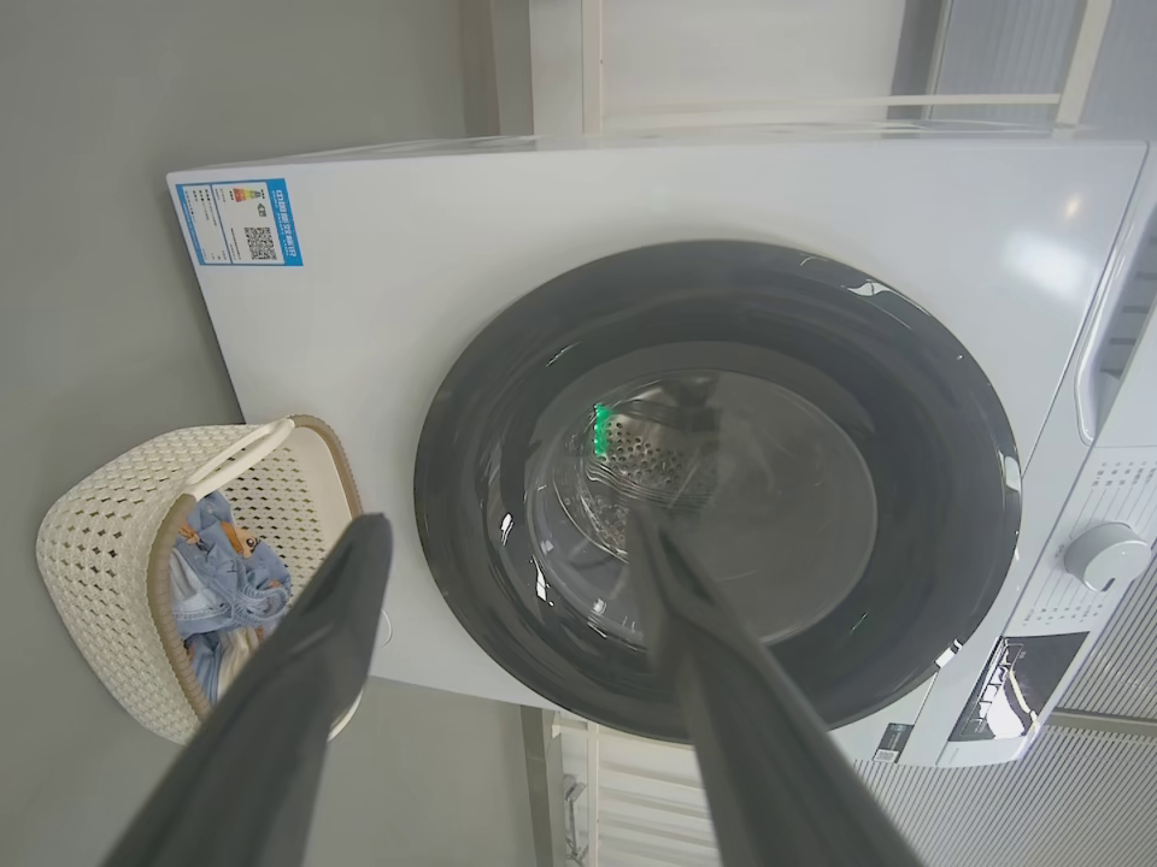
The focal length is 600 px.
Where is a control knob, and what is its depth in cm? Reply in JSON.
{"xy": [1103, 558], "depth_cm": 43.3}
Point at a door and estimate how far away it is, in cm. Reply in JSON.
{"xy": [477, 481], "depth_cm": 50.6}
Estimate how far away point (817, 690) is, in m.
0.525
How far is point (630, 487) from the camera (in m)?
0.554
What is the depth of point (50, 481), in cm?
41.2
